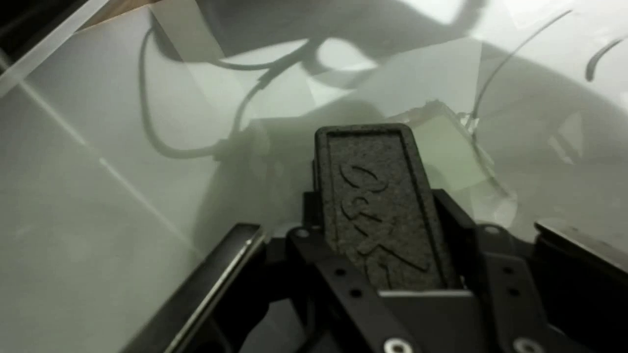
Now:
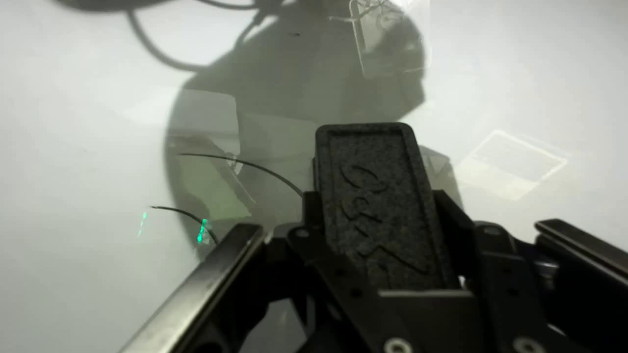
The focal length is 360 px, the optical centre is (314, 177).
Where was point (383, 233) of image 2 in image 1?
moved
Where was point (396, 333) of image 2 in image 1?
on the gripper
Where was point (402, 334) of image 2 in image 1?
on the gripper
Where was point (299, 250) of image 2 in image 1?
on the gripper
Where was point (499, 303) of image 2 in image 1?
on the gripper
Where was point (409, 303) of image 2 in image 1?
on the gripper
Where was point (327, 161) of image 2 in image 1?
moved
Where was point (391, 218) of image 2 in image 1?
moved
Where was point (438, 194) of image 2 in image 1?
on the gripper
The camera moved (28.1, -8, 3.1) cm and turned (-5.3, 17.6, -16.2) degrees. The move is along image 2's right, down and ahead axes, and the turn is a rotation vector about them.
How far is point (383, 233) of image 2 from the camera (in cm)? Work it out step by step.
Same point in image 1: it moved, so can't triangulate
Estimated depth ≈ 14.3 cm
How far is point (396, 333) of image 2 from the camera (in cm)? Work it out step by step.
Same point in image 1: it moves with the camera, so can't triangulate
Estimated depth ≈ 7.2 cm
